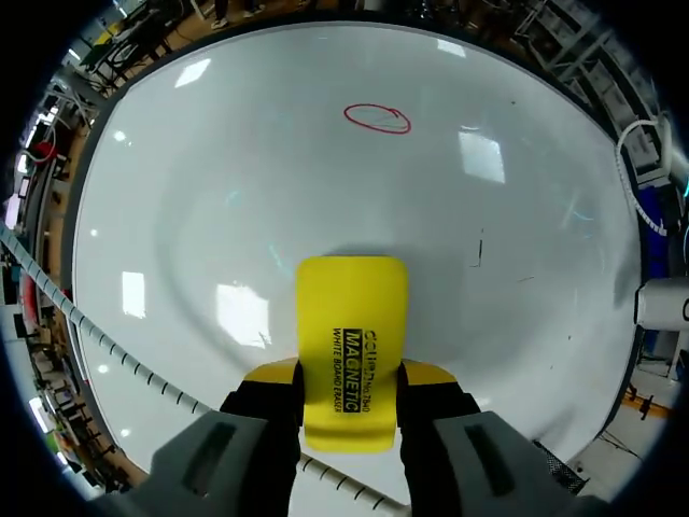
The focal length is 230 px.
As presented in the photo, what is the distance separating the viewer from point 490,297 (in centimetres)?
12.5

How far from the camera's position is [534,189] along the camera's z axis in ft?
0.420

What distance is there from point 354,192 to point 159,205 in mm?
149

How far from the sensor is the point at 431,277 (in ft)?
0.409

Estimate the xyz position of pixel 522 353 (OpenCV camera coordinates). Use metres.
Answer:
(0.128, 0.067, 0.123)

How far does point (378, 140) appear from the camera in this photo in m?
0.127

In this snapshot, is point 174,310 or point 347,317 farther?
point 174,310

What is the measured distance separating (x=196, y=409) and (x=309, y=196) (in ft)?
0.592

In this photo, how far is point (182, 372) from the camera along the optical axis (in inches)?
4.72

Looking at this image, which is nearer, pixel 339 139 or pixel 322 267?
pixel 322 267

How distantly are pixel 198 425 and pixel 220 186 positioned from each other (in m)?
0.135

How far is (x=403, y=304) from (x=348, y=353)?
0.031 m

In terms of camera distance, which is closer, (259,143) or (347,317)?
(347,317)

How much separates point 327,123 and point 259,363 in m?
0.158

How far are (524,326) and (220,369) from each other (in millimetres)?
214

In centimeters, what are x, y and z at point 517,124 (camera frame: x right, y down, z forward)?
(14.7, -12.2, 13.0)

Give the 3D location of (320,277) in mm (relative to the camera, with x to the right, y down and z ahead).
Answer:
(-12, 5, 91)

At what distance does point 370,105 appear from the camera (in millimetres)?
129

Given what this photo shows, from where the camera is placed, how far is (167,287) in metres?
0.122

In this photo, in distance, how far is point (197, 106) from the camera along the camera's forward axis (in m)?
0.128

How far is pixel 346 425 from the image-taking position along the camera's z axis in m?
0.089
